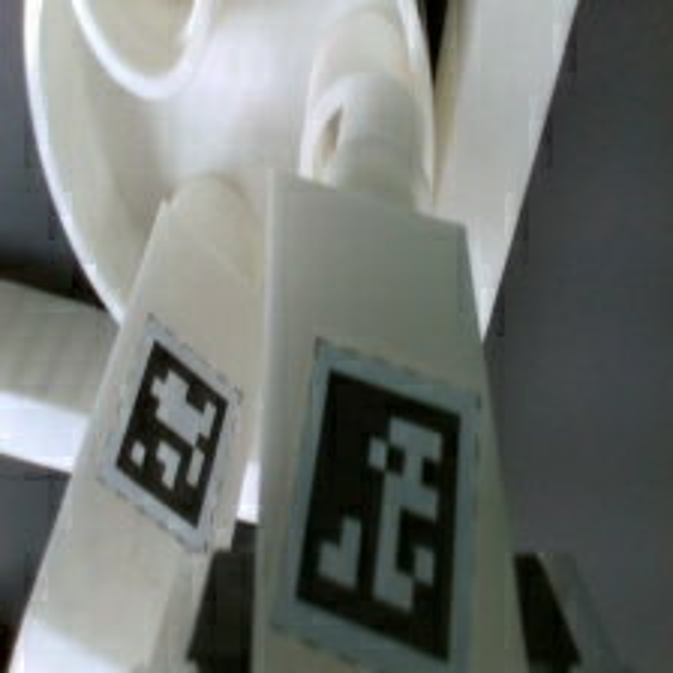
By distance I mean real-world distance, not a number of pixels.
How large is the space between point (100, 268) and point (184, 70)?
46mm

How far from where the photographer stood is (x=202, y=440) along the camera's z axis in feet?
0.384

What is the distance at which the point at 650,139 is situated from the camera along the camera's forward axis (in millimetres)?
142

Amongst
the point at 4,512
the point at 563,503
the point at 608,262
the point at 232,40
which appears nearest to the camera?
the point at 232,40

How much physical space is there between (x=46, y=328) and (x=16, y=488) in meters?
0.085

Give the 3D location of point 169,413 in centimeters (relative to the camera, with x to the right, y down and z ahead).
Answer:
(-4.1, 1.1, 11.4)

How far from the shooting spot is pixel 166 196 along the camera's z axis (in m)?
0.149

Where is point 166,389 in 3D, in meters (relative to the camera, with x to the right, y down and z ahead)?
(-0.042, 0.008, 0.115)

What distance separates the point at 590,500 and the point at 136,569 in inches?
7.27

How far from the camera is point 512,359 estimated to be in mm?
179

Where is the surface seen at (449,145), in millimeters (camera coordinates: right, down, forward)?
(26, -26, 116)

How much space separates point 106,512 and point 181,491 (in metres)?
0.016

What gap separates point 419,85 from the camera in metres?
0.111

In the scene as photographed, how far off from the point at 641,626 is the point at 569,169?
0.162 metres

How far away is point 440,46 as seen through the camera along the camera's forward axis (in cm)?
12.9

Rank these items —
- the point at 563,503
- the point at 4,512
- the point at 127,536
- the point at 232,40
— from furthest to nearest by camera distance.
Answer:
the point at 4,512
the point at 563,503
the point at 232,40
the point at 127,536

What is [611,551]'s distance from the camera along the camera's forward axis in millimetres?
218

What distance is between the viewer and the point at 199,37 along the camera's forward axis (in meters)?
0.116

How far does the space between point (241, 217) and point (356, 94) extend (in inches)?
2.14

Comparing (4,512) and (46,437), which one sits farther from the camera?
(4,512)

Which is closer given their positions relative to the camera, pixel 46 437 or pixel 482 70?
pixel 482 70

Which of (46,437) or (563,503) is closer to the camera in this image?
(46,437)

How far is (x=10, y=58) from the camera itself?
0.479 feet
